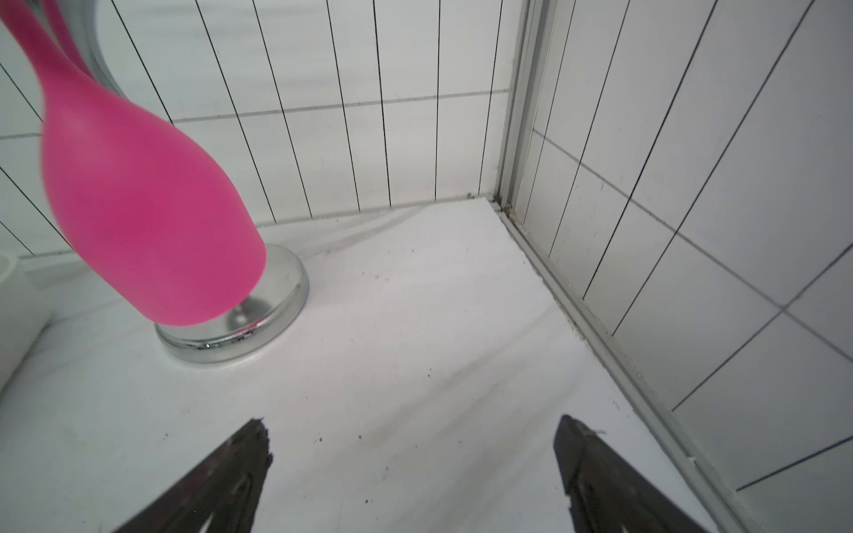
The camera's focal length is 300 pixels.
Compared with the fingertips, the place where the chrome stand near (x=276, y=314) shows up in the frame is higher.
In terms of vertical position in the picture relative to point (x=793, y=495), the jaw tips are further up.
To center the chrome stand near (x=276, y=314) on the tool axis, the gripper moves 139 mm to the left and 84 mm down.
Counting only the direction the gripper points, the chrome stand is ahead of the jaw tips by 182 mm.
